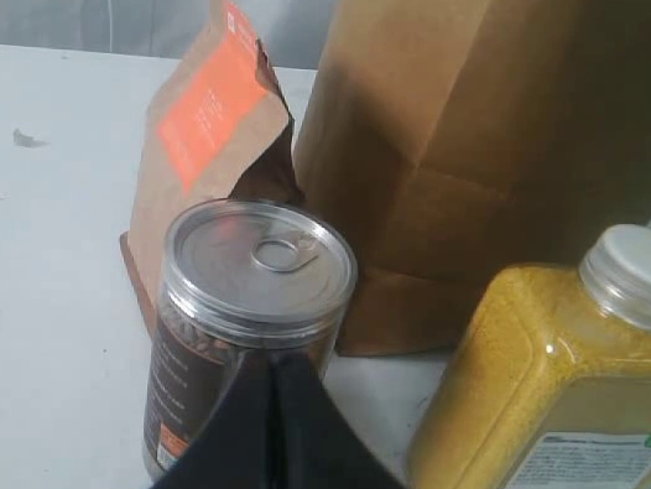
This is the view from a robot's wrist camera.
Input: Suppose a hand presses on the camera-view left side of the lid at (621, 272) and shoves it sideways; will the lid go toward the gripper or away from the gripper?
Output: Away from the gripper.
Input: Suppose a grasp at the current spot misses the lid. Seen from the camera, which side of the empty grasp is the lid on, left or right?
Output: Right.
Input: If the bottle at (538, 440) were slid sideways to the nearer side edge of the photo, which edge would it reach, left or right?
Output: Right.
